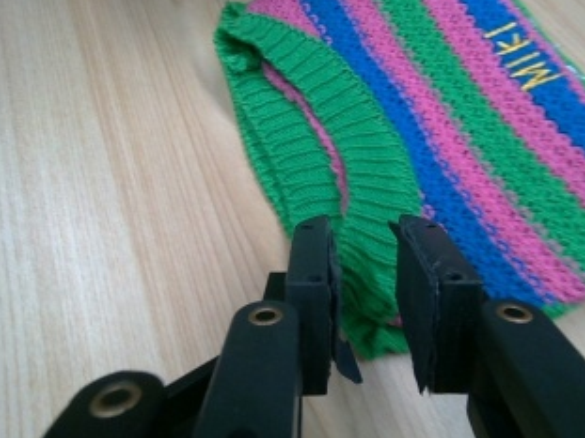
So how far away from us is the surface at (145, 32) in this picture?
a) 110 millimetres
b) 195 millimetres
b) 195 millimetres
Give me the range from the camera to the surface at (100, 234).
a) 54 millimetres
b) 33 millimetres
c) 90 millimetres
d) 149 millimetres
d) 149 millimetres
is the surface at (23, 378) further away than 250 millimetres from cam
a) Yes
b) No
b) No
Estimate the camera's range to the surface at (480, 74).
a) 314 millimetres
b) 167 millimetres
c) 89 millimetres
b) 167 millimetres
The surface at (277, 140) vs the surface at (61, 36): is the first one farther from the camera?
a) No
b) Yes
a) No
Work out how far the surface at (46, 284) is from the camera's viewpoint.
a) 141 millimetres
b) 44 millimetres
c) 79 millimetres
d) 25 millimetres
a) 141 millimetres
